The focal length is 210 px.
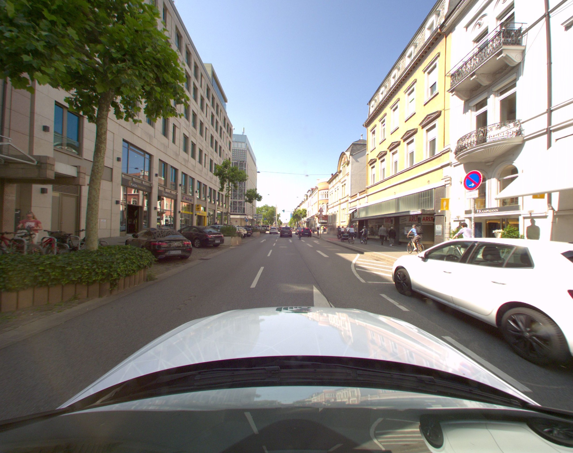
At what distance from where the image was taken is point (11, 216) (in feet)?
33.5

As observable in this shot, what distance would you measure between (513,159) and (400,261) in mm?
9525

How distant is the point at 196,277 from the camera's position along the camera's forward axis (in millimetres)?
6565

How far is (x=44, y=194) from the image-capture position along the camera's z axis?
1154 centimetres

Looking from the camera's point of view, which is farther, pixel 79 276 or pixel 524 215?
pixel 524 215

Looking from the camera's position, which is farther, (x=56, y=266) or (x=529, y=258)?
(x=56, y=266)

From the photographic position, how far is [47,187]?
38.5 feet

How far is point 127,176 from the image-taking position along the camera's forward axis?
17780mm

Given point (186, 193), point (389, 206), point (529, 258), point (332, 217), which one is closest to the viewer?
point (529, 258)

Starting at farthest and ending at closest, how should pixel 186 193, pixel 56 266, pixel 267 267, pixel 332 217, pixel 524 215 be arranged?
pixel 332 217 > pixel 186 193 > pixel 524 215 > pixel 267 267 > pixel 56 266

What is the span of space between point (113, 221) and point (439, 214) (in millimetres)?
23384

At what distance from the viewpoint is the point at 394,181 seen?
2051cm

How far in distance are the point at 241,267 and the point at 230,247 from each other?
8521 mm

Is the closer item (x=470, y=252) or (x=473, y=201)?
(x=470, y=252)

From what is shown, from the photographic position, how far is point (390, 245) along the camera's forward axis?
18.0m

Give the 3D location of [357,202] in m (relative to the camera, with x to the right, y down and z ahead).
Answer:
(9.55, -3.23, 30.59)

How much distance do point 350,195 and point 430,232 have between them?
1907 centimetres

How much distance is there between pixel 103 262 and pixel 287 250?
9.83 meters

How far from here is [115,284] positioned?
5.08 meters

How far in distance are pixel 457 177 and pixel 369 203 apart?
13.0 meters

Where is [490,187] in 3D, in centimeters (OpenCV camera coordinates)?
(1011, -190, 1083)

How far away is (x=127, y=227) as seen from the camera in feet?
89.0

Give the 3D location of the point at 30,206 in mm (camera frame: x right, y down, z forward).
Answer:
(-13436, -967, 11075)
